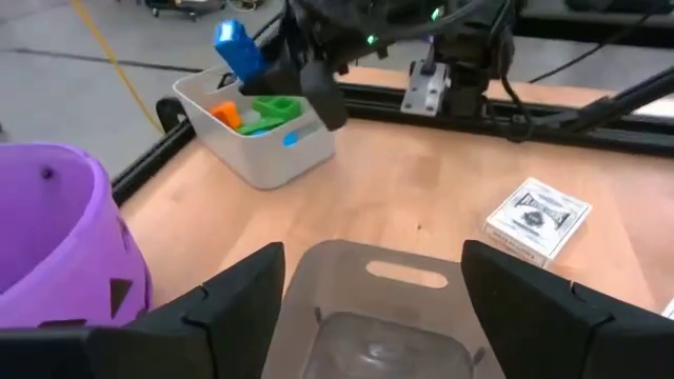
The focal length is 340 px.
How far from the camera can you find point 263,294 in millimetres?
85

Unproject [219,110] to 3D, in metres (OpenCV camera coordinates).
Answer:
(-0.162, -0.112, 0.458)

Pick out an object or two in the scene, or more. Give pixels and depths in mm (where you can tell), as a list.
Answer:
- boxed card deck [537,219]: 329 mm
- clear tub [368,326]

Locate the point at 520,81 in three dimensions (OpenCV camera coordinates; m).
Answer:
(0.303, -0.187, 0.567)

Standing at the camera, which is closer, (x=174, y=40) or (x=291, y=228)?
(x=291, y=228)

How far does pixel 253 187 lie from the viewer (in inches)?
16.02

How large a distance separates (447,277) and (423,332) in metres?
0.067

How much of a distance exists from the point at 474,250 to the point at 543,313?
0.100 feet

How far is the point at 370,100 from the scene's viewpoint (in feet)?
1.699

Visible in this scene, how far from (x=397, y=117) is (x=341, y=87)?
11.5cm

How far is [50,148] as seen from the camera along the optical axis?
25.2cm

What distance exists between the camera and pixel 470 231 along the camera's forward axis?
34.5 cm

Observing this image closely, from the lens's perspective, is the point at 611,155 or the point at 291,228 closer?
the point at 291,228

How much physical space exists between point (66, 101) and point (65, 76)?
51.5 centimetres

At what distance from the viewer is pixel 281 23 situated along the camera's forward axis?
0.334 m

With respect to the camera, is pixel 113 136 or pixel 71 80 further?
pixel 71 80

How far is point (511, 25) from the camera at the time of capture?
1.307 feet

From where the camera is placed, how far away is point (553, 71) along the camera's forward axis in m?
0.587
